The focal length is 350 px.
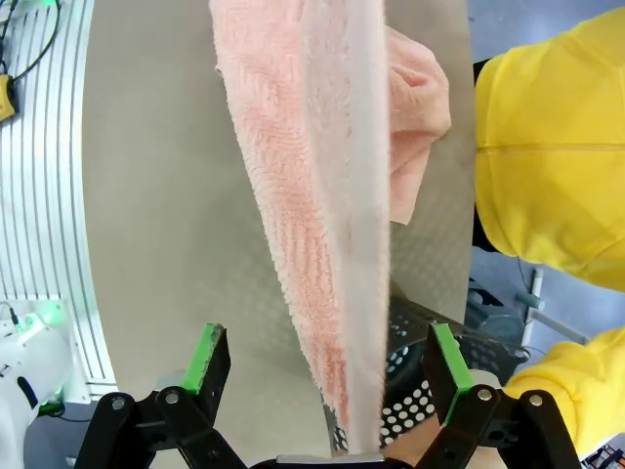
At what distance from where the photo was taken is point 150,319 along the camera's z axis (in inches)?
18.58

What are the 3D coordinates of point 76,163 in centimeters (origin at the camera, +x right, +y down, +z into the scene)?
(-42.9, -14.2, 52.9)

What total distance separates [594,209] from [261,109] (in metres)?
0.40

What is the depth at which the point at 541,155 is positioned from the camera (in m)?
0.40

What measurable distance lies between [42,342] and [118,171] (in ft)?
1.28

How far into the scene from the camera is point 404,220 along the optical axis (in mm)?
477

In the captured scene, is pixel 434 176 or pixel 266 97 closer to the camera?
pixel 266 97

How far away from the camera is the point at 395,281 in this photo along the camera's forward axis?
1.765 ft

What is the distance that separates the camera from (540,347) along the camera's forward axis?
69.77 inches

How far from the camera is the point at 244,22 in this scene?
1.152 feet

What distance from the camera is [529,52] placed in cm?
43.0

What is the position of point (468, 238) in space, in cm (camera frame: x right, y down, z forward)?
(25.7, -0.5, 55.2)

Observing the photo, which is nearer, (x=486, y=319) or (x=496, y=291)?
(x=486, y=319)

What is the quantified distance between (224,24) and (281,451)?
2.202 ft

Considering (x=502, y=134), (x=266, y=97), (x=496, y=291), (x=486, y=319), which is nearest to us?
(x=266, y=97)

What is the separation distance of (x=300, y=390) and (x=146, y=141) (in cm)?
44.3

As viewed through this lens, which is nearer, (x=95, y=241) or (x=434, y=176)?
(x=95, y=241)

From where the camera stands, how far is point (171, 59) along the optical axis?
409 mm

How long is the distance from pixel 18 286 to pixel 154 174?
1.450ft

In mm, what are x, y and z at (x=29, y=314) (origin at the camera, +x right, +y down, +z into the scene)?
(-573, 145, 539)

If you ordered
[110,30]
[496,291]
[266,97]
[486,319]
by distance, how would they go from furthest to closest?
1. [496,291]
2. [486,319]
3. [110,30]
4. [266,97]

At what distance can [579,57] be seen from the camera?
31.4cm

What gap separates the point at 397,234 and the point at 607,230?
304 millimetres
